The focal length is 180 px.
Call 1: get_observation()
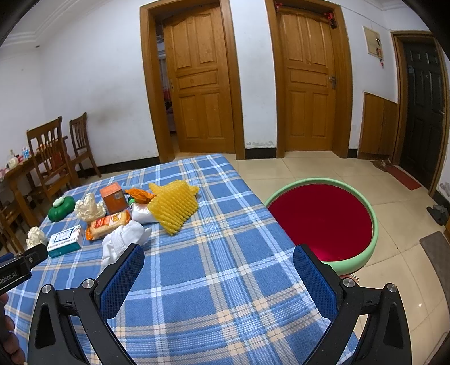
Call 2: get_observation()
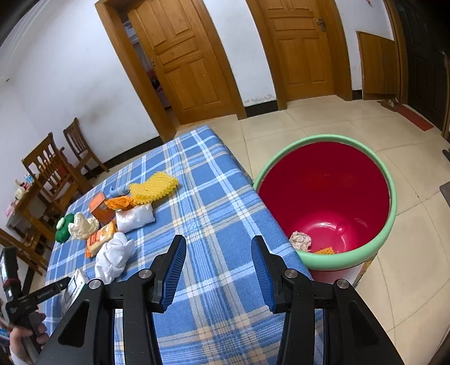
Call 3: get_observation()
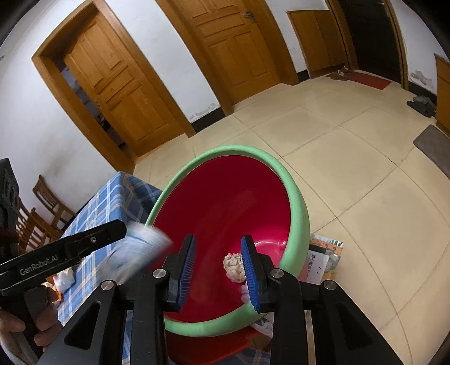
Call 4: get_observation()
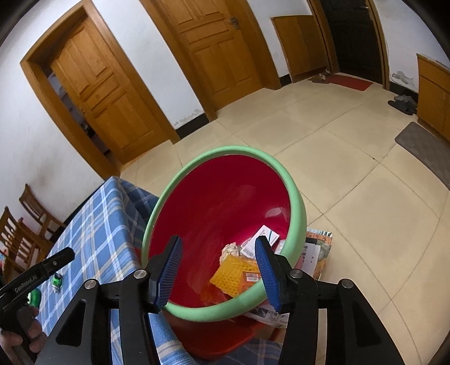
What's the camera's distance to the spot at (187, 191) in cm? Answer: about 32.0 centimetres
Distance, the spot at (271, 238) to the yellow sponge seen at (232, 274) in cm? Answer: about 12.5 centimetres
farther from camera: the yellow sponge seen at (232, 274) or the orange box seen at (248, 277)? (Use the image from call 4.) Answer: the yellow sponge
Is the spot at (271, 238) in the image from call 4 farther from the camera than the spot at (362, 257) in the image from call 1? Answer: yes
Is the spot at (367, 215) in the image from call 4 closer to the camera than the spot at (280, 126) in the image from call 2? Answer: yes
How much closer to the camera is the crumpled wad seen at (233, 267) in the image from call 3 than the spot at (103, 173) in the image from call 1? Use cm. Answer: 172.8 centimetres
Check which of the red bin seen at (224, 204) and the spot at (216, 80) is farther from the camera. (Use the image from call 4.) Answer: the spot at (216, 80)
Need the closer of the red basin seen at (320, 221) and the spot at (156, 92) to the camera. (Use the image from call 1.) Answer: the red basin seen at (320, 221)
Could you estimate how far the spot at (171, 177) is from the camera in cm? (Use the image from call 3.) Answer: about 142.4 centimetres
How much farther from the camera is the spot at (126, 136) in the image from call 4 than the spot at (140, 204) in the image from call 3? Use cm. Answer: 138.6 centimetres
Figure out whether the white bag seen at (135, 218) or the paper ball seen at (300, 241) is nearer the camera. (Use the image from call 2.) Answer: the white bag
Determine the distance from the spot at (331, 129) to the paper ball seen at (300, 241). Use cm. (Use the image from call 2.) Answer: about 125.1 centimetres
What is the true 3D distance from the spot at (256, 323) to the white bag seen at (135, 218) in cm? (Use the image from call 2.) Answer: about 21.7 centimetres
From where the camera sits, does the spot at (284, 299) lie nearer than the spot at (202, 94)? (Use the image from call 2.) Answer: yes
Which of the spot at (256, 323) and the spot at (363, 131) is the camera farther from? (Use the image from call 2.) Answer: the spot at (363, 131)
